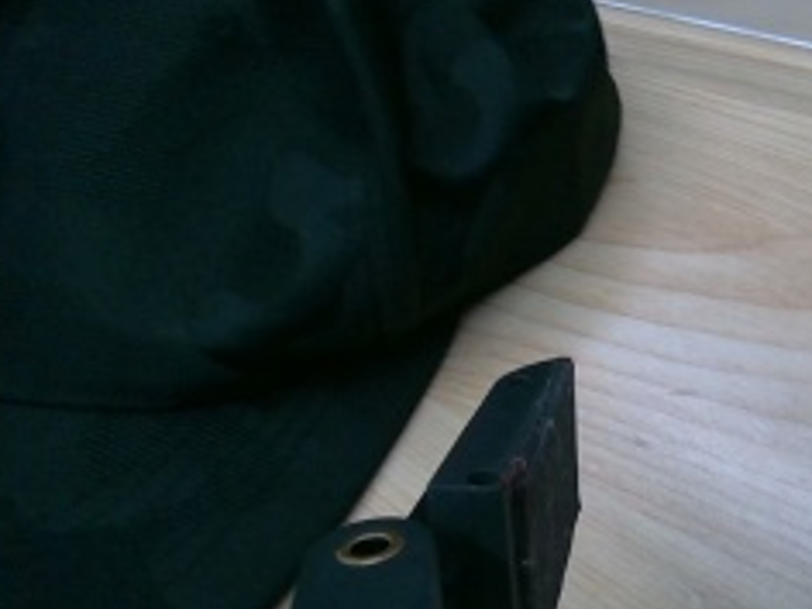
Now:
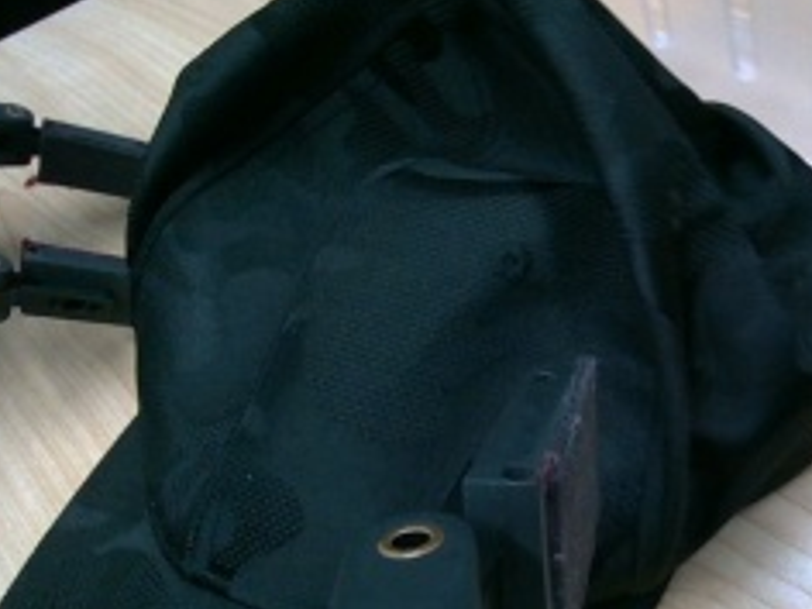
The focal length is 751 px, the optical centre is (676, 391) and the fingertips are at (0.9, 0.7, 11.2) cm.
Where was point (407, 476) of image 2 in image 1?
[137, 235]
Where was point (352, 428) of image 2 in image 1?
[70, 194]
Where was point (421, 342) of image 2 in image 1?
[132, 105]
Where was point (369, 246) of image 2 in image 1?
[65, 21]
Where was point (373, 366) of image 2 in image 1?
[84, 131]
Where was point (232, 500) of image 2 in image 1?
out of view
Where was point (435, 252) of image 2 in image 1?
[134, 18]
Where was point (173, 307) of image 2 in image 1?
out of view
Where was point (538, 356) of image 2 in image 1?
[261, 114]
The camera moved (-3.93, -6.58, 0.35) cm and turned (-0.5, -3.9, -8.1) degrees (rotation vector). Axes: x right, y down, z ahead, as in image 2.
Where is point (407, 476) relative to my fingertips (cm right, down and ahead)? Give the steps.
Match in image 1: (137, 235)
Lens distortion: small
Without the rotation = (137, 235) rotated by (0.5, 3.9, 8.1) degrees = (236, 167)
Shift in y = 167 - 476 = -309 px
Pixels from centre = 167 - 391 = -224 px
Depth = (focal length * move down - pixels from centre * move ahead) / shift = (751 * (-6.58) - (-224) * 0.35) / (-309) = (-4941.58 - (-78.4)) / (-309) = -4863.18 / (-309) = 15.7 cm
Right of the camera = (x - centre x) * depth / focal length = (407 - 676) * 15.7 / 751 = -5.6 cm
Down from the camera = (y - centre y) * depth / focal length = (476 - 391) * 15.7 / 751 = 1.8 cm
From the fingertips = (right, down, depth) - fingertips = (-5.6, 1.8, 15.7) - (0.9, 0.7, 11.2) = (-6.5, 1.1, 4.5) cm
Between the fingers? no
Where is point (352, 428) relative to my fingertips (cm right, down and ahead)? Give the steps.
Match in image 1: (70, 194)
Lens distortion: small
Without the rotation = (70, 194) rotated by (0.5, 3.9, 8.1) degrees = (180, 121)
Shift in y = 121 - 428 = -307 px
Pixels from centre = 121 - 391 = -270 px
Depth = (focal length * move down - pixels from centre * move ahead) / shift = (751 * (-6.58) - (-270) * 0.35) / (-307) = (-4941.58 - (-94.5)) / (-307) = -4847.08 / (-307) = 15.8 cm
Right of the camera = (x - centre x) * depth / focal length = (352 - 676) * 15.8 / 751 = -6.8 cm
Down from the camera = (y - centre y) * depth / focal length = (428 - 391) * 15.8 / 751 = 0.8 cm
From the fingertips = (right, down, depth) - fingertips = (-6.8, 0.8, 15.8) - (0.9, 0.7, 11.2) = (-7.7, 0.1, 4.6) cm
Between the fingers? no
